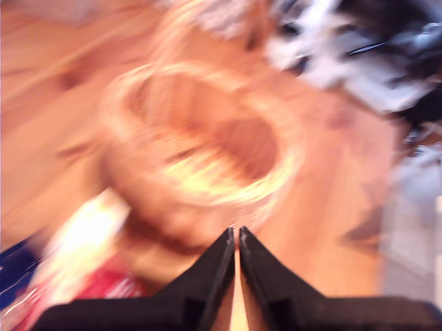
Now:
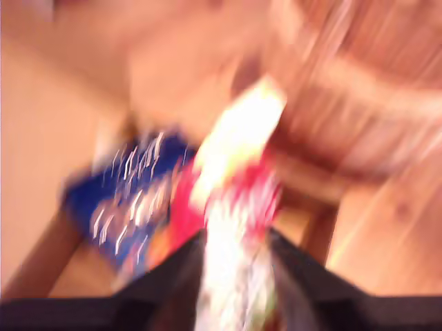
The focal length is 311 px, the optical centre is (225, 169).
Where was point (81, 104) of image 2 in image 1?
out of view
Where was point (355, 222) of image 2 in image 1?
hidden
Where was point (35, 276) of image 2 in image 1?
out of view
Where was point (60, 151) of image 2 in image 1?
out of view
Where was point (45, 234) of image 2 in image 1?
out of view
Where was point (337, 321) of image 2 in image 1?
on the gripper
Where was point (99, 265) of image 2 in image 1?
out of view
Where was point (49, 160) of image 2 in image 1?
out of view
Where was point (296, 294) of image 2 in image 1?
on the gripper
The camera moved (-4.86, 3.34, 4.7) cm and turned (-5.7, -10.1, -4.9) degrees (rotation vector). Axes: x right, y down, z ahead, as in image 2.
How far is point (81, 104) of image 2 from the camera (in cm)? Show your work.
Same point in image 1: out of view, so can't triangulate
Depth: about 26.5 cm
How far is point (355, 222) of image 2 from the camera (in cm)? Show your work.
Same point in image 1: hidden, so can't triangulate
Depth: about 31.9 cm
